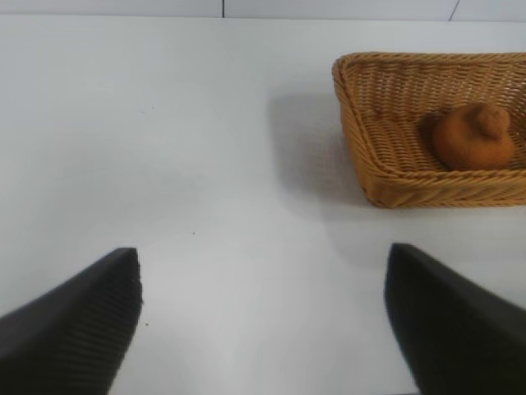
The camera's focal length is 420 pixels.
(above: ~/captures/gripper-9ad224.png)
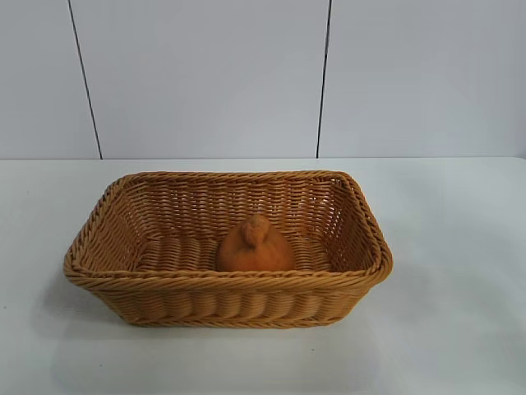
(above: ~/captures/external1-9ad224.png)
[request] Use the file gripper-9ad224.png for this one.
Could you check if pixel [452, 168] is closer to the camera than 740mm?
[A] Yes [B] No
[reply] A
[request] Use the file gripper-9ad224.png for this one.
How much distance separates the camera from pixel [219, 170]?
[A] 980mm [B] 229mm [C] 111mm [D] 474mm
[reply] D
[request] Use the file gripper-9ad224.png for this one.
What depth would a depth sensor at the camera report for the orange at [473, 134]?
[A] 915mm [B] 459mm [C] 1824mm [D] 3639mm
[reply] B
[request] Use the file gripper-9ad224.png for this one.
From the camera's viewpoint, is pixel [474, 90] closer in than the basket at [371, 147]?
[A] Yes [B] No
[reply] B
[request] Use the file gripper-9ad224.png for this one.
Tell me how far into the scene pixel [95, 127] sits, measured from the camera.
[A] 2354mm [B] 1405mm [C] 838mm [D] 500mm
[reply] D
